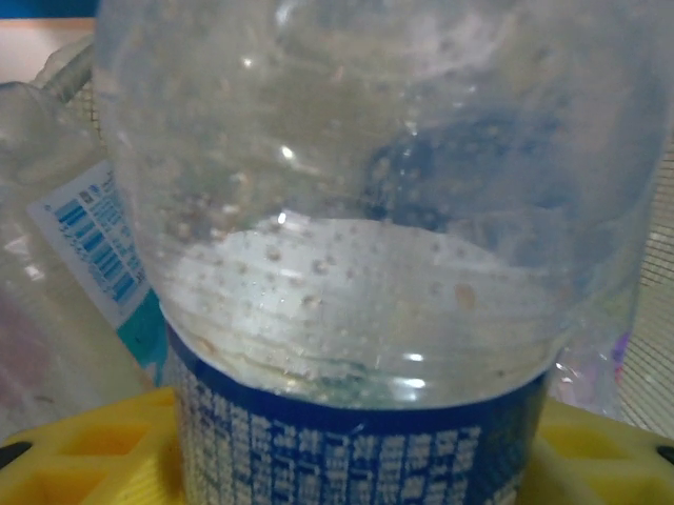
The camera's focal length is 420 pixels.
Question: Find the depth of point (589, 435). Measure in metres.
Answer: 0.070

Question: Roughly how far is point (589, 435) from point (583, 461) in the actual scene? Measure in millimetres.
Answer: 11

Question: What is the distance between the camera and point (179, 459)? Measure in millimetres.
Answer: 69

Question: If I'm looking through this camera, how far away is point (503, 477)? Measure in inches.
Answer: 2.4

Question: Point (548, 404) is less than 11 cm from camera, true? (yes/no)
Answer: Yes

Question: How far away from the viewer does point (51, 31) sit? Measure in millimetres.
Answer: 328

